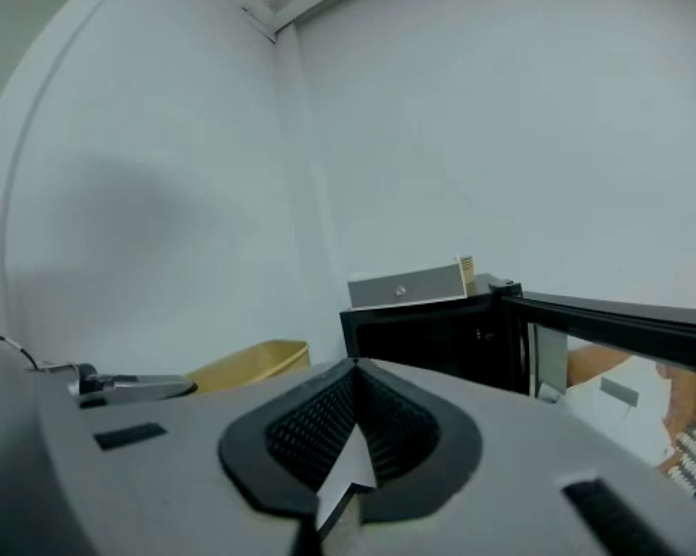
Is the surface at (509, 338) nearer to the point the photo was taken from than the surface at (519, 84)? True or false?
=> True
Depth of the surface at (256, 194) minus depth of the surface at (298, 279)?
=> Approx. -5.2 in
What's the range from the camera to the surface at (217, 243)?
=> Approx. 23.4 in
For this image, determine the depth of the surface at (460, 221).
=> Approx. 25.5 in
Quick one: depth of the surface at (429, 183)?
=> Approx. 26.5 in
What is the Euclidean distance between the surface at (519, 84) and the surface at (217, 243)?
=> Approx. 46.2 in
